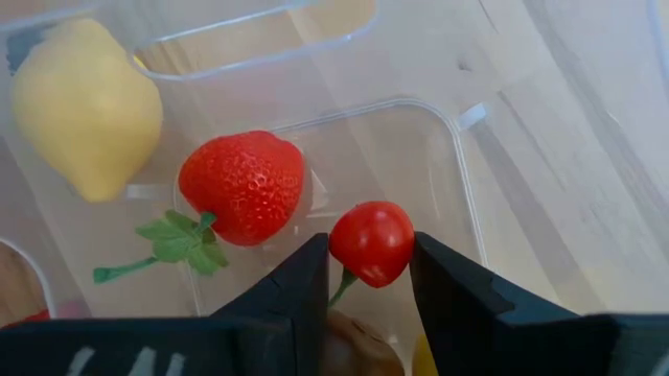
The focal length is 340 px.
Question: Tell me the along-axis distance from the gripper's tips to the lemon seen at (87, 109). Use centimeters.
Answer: 1.3 cm

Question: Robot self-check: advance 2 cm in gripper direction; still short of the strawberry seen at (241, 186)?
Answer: nope

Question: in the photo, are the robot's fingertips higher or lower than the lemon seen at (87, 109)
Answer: lower

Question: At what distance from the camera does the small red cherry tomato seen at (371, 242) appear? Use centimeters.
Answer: 9.6 cm

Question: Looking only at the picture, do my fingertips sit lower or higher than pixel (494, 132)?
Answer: lower

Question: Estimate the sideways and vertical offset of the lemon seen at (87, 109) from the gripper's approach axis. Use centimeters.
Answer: 9.1 cm to the left; 4.2 cm up

